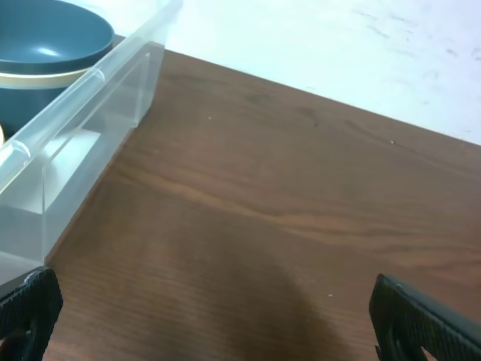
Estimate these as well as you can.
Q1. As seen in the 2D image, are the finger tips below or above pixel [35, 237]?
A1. below

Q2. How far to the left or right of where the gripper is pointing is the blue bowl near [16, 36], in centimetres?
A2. left 22.2 cm

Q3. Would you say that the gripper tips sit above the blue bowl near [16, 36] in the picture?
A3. no

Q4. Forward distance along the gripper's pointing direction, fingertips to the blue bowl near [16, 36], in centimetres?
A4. 32.5 cm

